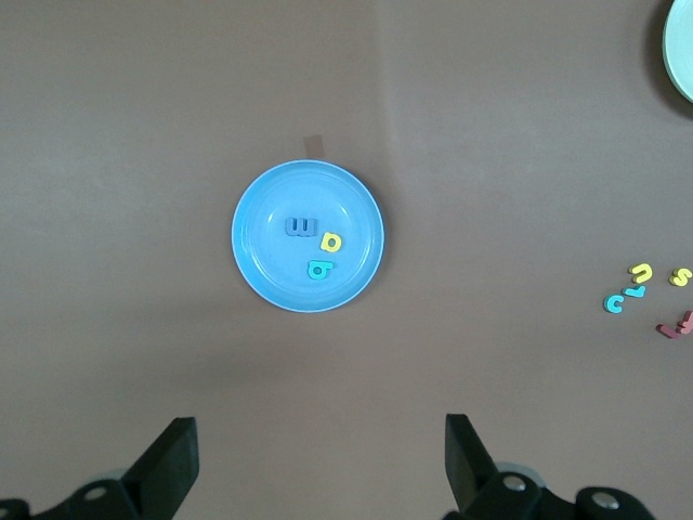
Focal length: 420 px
the blue plate seen at (270, 261) z distance from camera	56.4 cm
depth to the spot at pixel (677, 115)	54.5 cm
real distance the spot at pixel (416, 217) to the blue plate seen at (270, 261)	20.5 cm
the spot at pixel (368, 282) camera distance	54.9 cm
the spot at pixel (416, 217) depth from viewpoint	56.3 cm
estimated depth of the spot at pixel (539, 446)	60.0 cm
depth reading for the spot at pixel (390, 257)	56.9 cm
the spot at pixel (671, 261) depth from viewpoint	56.7 cm
